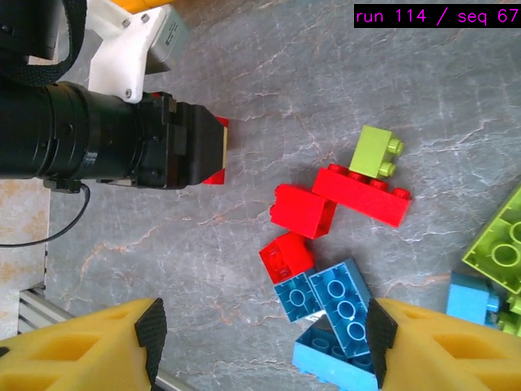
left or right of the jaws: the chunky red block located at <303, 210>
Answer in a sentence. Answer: To reach the chunky red block located at <303, 210>, the hand has to go right.
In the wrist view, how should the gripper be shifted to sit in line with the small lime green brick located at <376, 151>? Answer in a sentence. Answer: To point right at the small lime green brick located at <376, 151>, I need to shift 7.4 cm to the right and 0.5 cm up.
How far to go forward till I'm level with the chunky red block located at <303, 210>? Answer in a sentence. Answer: In the pointing direction, the distance still to close between the jaws and the chunky red block located at <303, 210> is 13.8 cm.
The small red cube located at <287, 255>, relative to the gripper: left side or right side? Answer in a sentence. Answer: For alignment with the small red cube located at <287, 255>, the direction of travel is right.
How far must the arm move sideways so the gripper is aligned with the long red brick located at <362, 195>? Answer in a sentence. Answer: To line the gripper up with the long red brick located at <362, 195>, it needs to move 6.6 cm to the right.
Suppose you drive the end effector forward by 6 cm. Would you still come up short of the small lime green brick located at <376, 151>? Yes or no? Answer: Yes
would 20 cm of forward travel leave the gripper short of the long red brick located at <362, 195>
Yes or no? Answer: No
